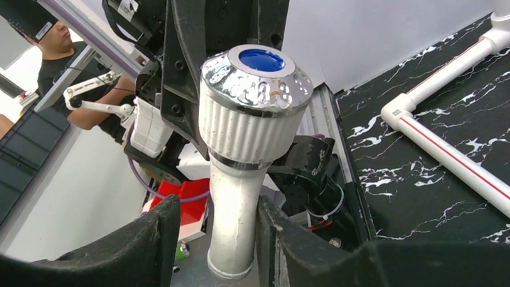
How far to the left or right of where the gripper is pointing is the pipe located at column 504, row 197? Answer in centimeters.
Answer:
Probably 30.0 centimetres to the right.
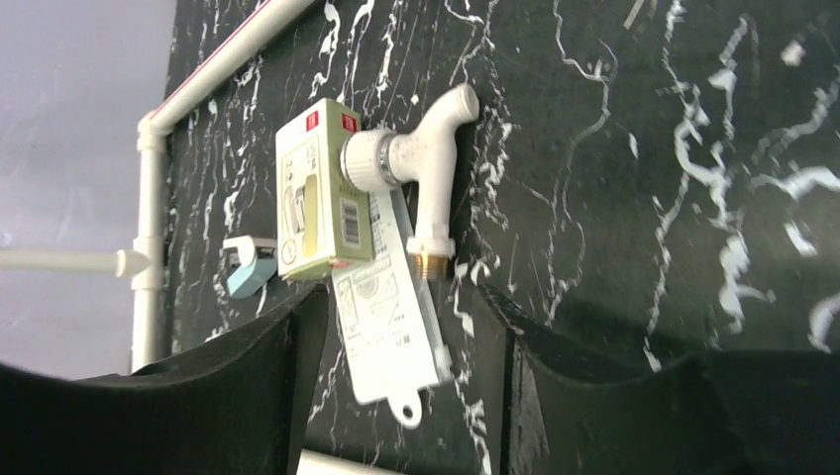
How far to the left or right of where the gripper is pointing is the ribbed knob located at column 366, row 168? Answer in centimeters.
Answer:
Probably 2.3 centimetres to the left.
